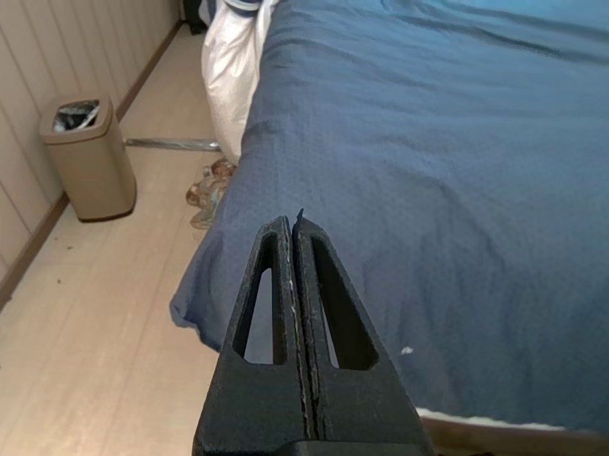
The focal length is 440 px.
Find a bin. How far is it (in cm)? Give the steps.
Position in the image: (86, 149)
Endpoints: (69, 95), (106, 219)
Size in pixels = √((106 − 69)² + (219 − 95)²) = 129 px
Real size ≈ 30.2 cm
Distance from the camera = focal length × real size / size in pixels = 440 × 30.2 / 129 = 103.0 cm
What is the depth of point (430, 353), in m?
0.381
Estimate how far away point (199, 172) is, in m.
1.150
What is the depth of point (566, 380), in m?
0.367
